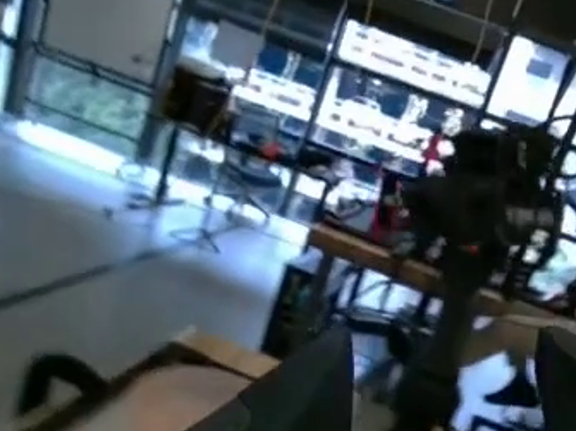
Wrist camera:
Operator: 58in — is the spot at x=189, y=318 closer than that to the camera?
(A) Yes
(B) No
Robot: B
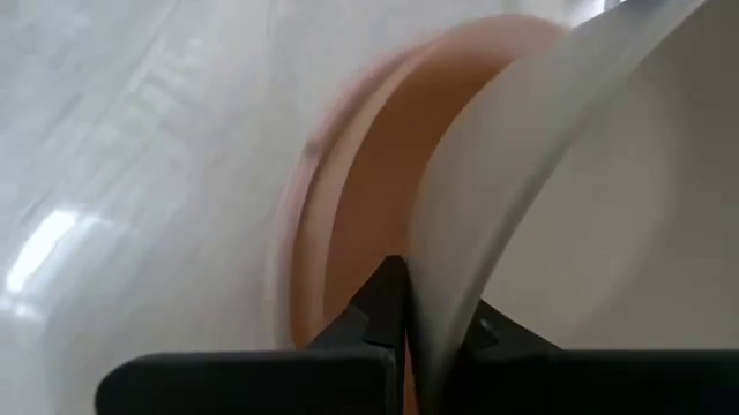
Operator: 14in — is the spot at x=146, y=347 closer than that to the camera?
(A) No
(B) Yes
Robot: B
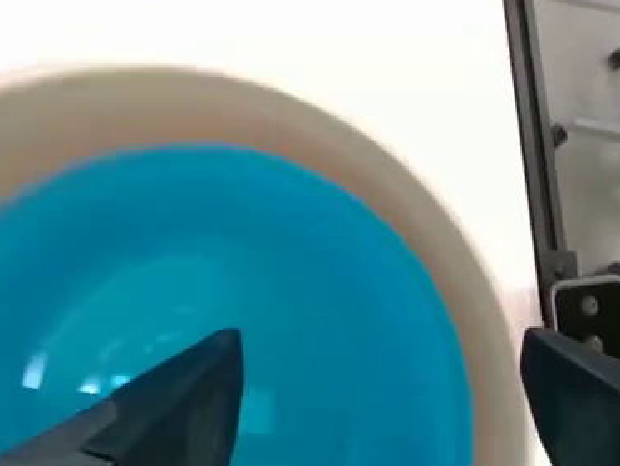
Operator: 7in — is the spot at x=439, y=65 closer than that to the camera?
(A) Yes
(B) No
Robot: B
